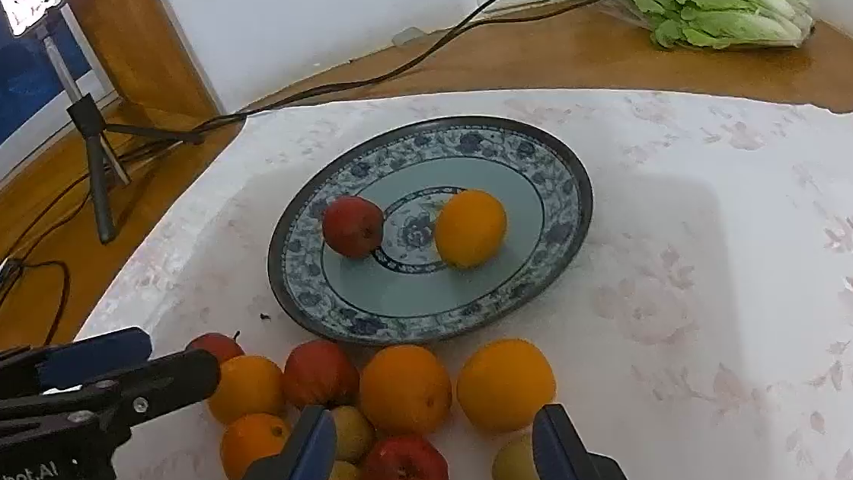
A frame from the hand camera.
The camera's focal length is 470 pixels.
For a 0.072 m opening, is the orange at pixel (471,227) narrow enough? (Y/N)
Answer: Y
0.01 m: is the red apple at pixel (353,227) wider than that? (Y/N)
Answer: Y
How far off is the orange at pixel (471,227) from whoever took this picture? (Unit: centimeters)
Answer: It's about 21.0 cm away.
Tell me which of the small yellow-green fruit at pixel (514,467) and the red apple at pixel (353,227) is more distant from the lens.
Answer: Probably the red apple.
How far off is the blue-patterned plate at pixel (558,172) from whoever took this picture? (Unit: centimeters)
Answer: About 24.4 cm.
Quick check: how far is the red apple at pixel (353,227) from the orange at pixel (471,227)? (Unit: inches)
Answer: About 2.4 in apart.
